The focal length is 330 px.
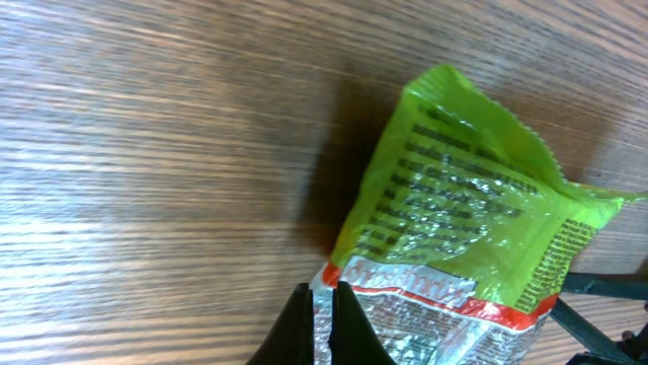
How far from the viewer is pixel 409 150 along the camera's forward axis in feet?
0.292

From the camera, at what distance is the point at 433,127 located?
3.44 inches

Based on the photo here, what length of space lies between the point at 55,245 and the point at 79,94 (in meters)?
0.041

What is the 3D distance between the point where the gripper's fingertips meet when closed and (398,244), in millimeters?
29

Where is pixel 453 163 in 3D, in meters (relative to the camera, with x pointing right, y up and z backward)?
(0.036, 0.006, -0.092)

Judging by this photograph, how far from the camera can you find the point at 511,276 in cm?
11.6

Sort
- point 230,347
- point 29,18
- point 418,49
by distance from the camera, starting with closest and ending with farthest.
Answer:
point 29,18 < point 418,49 < point 230,347

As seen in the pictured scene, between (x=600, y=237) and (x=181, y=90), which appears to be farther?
(x=600, y=237)

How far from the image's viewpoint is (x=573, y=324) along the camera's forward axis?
0.173m

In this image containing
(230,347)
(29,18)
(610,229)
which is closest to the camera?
(29,18)

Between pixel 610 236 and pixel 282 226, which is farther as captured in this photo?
pixel 610 236

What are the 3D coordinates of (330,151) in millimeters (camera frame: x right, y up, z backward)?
(2, 10, -103)

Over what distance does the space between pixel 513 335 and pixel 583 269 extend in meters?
0.107

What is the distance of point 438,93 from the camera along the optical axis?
0.083m

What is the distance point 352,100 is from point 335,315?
0.061 metres

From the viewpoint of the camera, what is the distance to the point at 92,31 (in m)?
0.071

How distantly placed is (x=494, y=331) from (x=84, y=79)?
154 mm

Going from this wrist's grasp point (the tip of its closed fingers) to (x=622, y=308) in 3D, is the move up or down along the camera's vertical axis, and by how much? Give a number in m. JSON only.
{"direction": "down", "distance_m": 0.060}

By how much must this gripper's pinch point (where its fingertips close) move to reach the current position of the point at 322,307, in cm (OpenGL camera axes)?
(0.0, -0.9, -1.8)

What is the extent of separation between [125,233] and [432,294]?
0.100m

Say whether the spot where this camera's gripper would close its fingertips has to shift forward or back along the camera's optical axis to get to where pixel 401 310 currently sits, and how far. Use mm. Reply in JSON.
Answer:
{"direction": "forward", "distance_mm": 21}

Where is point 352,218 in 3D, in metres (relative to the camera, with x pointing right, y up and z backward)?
(0.009, -0.011, -0.101)

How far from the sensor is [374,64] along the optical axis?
97 mm

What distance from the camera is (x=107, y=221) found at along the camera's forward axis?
89mm

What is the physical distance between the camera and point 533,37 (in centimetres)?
11.4

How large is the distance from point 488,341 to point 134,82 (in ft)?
0.488

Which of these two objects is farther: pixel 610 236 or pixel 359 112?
pixel 610 236
